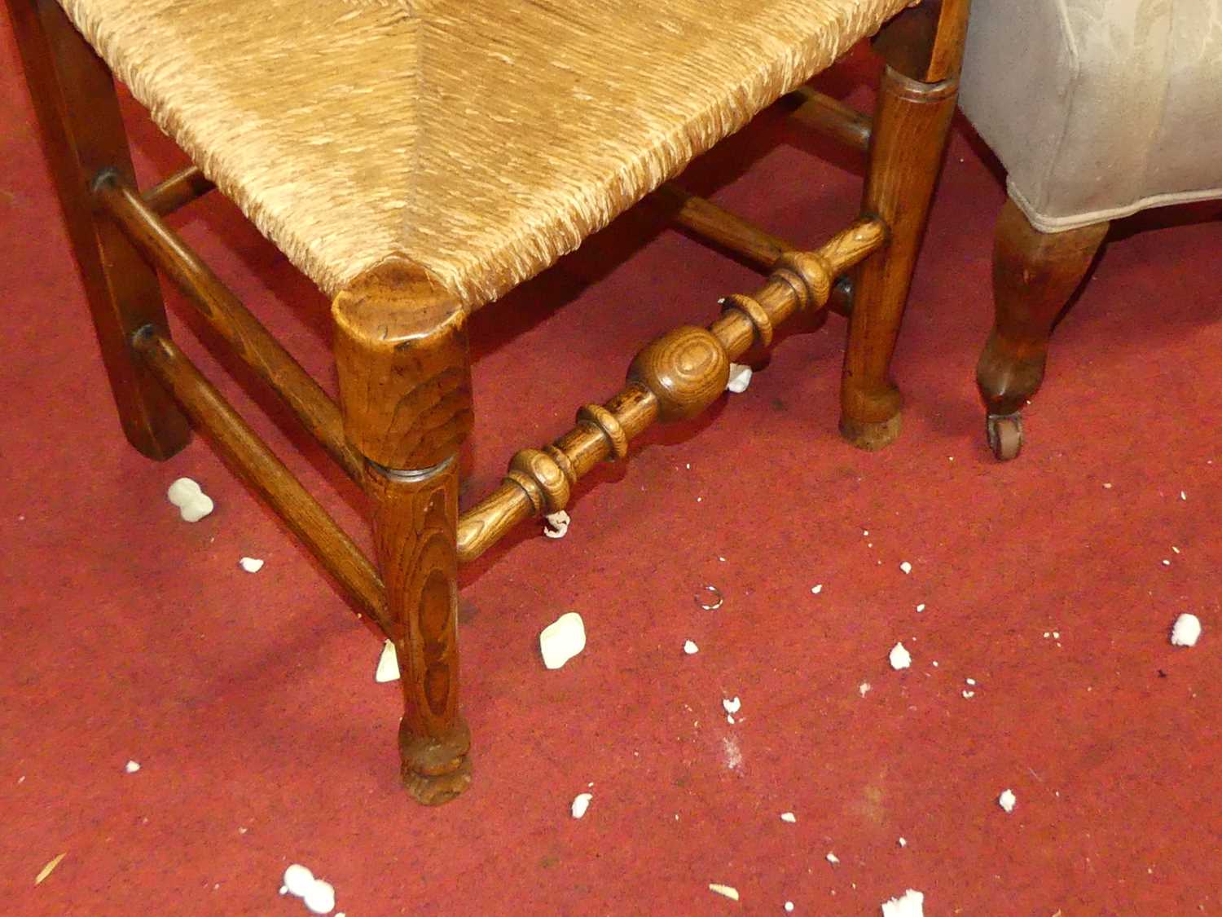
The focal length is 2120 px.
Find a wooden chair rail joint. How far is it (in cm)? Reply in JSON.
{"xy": [664, 384], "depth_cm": 156.6}
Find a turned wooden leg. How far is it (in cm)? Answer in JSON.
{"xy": [413, 496], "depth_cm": 139.0}
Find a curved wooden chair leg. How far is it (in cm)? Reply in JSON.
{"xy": [1026, 315], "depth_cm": 176.5}
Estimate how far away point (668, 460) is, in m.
1.914
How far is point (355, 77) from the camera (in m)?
1.399
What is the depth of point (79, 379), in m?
1.959
